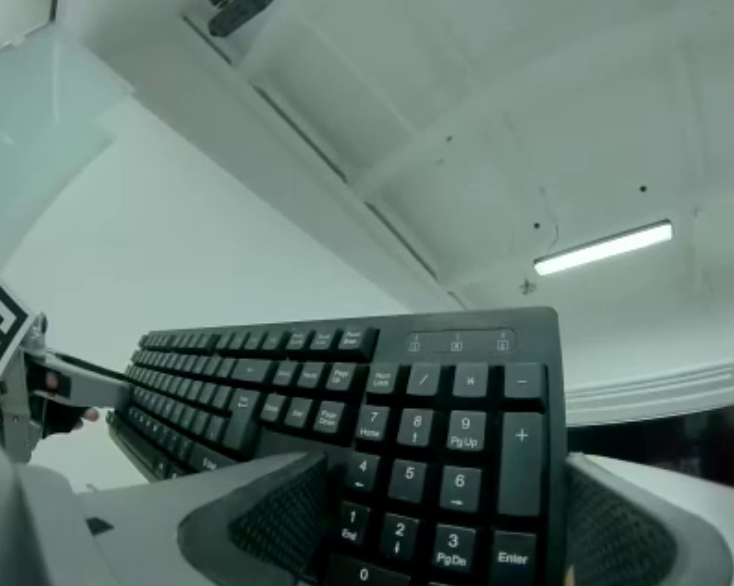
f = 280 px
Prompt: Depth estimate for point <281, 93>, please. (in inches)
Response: 93.4 inches

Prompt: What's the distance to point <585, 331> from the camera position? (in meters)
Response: 2.658 meters

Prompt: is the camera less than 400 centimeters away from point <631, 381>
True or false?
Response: True

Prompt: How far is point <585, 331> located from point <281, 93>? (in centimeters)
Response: 412.7 centimeters

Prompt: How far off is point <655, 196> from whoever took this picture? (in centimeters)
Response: 162.6 centimeters

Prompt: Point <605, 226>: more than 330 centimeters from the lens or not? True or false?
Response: False

